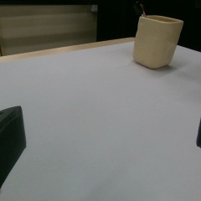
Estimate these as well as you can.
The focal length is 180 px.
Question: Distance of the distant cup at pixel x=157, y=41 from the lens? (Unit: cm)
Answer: 40.5 centimetres

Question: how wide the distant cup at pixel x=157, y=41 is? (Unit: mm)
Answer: 98 millimetres

